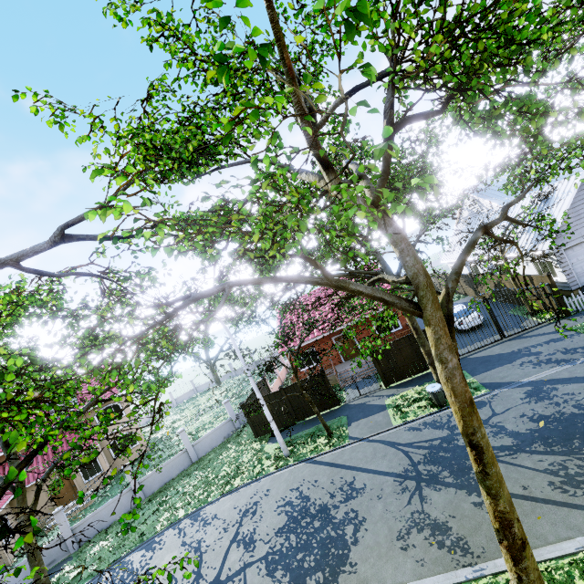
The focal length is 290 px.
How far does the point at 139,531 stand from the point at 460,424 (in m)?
18.1

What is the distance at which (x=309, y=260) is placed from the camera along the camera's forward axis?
6109mm

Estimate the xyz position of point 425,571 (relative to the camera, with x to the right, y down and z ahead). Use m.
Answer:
(3.40, 7.11, 7.42)

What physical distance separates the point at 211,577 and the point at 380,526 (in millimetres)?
6415

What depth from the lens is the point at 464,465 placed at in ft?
32.6

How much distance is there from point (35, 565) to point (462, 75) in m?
24.4

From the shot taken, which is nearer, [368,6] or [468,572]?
[368,6]

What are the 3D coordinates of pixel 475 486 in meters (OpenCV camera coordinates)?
(5.67, 6.00, 9.00)

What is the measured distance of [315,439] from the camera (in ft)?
52.8

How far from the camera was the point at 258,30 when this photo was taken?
6.88 feet

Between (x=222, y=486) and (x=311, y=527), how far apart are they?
24.7 feet

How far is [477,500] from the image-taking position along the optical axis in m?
8.55

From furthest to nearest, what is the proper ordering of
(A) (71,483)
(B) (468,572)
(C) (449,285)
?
1. (A) (71,483)
2. (B) (468,572)
3. (C) (449,285)

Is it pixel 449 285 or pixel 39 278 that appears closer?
pixel 449 285

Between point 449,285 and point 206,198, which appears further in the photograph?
point 449,285

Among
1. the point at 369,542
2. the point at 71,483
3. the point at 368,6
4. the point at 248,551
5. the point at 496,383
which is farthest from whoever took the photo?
the point at 71,483

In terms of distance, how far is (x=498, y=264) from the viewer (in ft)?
79.6

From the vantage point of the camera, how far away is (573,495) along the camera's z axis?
7.50 metres

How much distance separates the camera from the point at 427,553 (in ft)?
25.6

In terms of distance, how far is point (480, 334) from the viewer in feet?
61.7

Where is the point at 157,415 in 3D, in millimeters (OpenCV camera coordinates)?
(-19892, 18274, 43156)

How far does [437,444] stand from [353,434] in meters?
4.44

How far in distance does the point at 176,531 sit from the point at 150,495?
624cm
